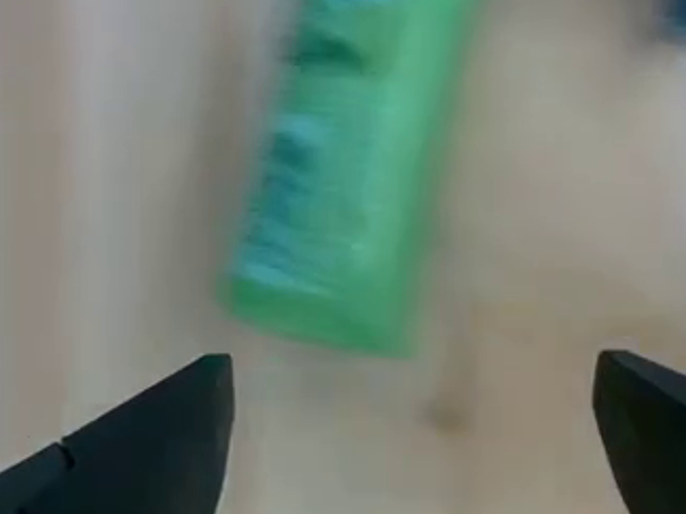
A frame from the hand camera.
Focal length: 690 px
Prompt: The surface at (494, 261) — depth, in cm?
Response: 14.3 centimetres

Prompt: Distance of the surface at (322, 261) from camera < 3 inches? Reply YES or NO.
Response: NO

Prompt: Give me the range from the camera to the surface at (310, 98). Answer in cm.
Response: 12.7 centimetres

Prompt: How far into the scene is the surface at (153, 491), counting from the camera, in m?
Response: 0.075 metres

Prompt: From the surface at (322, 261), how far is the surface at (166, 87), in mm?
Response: 70 millimetres

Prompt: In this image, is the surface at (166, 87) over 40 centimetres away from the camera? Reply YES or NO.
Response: NO

